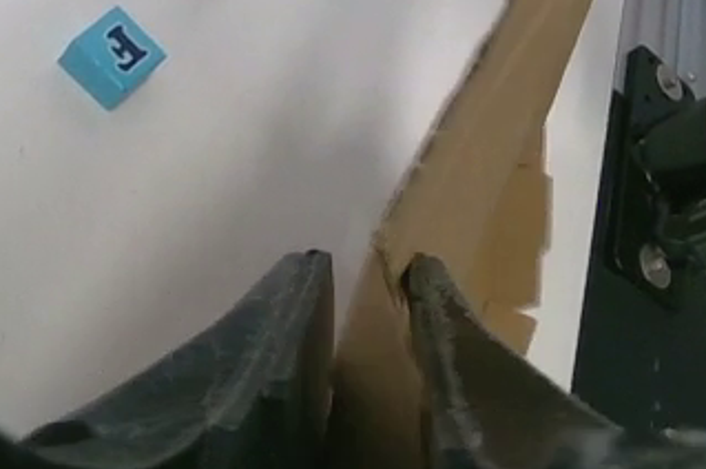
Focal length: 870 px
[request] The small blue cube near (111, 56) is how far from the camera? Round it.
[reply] around 35 centimeters
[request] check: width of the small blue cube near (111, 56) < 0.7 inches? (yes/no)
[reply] no
